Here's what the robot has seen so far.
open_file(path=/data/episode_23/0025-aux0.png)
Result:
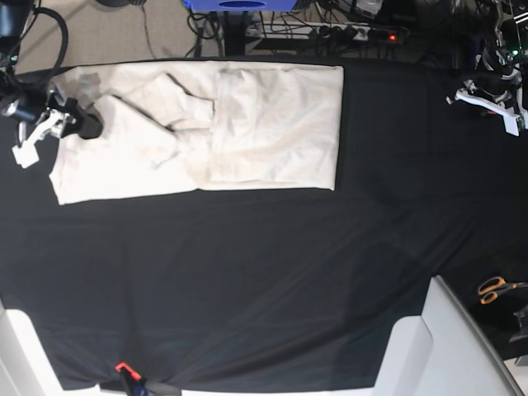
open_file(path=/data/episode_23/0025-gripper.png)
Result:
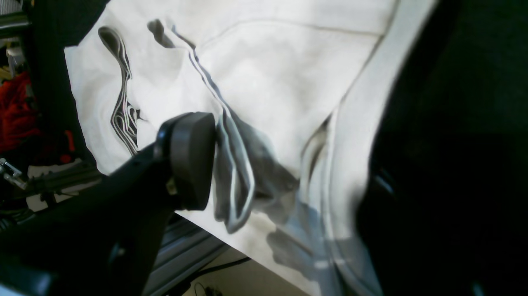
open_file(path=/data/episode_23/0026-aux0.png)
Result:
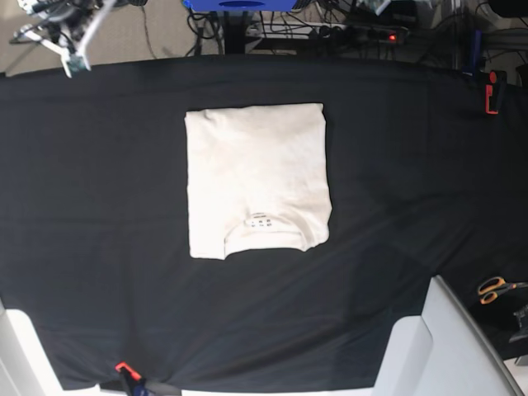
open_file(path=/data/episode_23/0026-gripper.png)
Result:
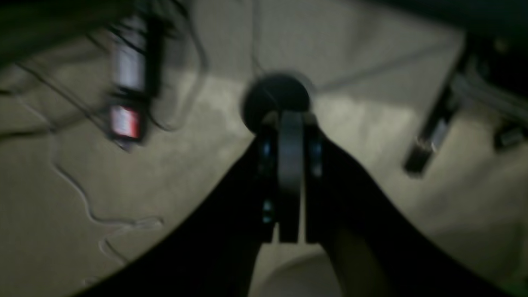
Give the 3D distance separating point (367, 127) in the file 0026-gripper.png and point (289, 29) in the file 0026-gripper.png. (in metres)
0.075 m
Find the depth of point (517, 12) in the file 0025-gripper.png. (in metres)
0.057 m
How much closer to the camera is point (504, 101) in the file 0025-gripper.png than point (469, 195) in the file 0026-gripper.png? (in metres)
0.156 m
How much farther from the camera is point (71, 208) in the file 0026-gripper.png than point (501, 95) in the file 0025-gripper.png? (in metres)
0.129 m
